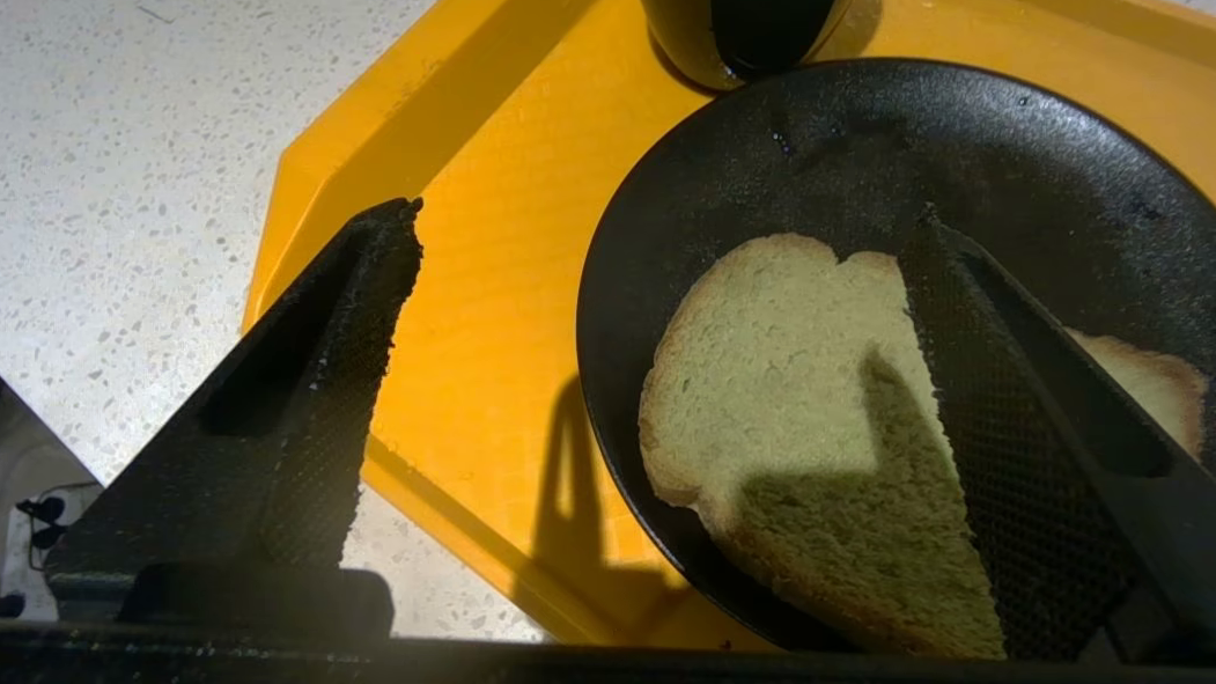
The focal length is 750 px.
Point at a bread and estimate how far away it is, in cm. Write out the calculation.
Position in the image: (789, 427)
Edges: (738, 246), (848, 636)
Size in pixels = sqrt((848 - 738)**2 + (636 - 246)**2) = 405 px
Real size ~ 11.0 cm
Depth = focal length * real size / size in pixels = 750 * 11.0 / 405 = 20.4 cm
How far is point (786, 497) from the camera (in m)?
0.193
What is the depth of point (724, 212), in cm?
25.6
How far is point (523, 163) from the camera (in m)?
0.289
